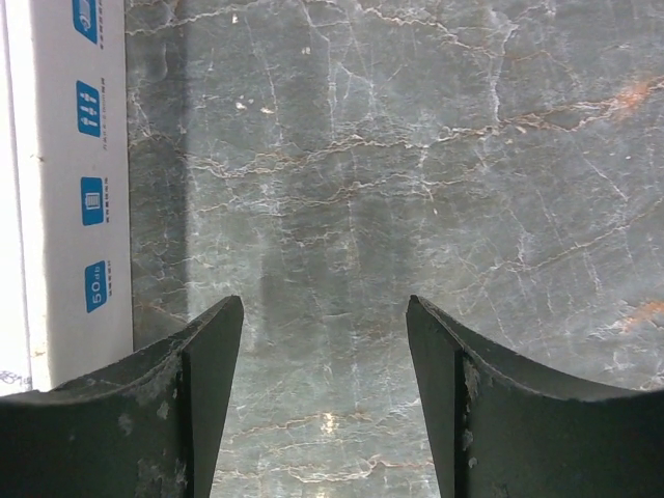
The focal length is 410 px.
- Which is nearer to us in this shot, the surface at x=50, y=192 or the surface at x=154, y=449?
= surface at x=154, y=449
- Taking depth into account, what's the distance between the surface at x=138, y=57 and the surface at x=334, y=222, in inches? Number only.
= 4
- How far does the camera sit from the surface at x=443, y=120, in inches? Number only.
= 7
